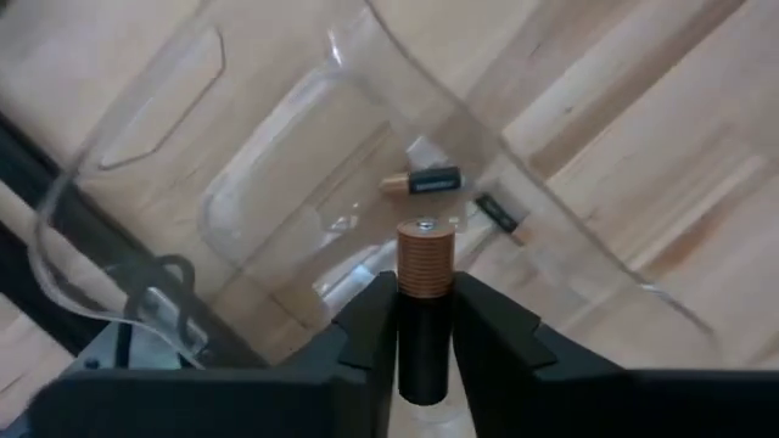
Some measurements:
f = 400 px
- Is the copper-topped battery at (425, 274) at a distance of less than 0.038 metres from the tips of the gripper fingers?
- Yes
